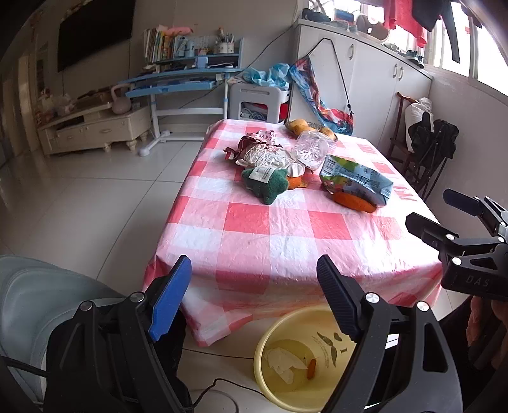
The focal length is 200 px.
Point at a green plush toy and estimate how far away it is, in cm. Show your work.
Location: (277, 184)
Endpoints: (245, 186), (287, 187)
Span in the image = sqrt((287 - 245)^2 + (187 - 186)^2) = 42 px
Physical span ≈ 6.3 cm
Distance from the camera = focal length * physical span / span in the image = 200 * 6.3 / 42 = 30.0 cm
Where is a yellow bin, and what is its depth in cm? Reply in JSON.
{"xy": [309, 333], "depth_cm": 40.8}
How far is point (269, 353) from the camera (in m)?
0.432
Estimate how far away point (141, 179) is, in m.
1.029
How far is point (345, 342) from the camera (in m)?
0.310
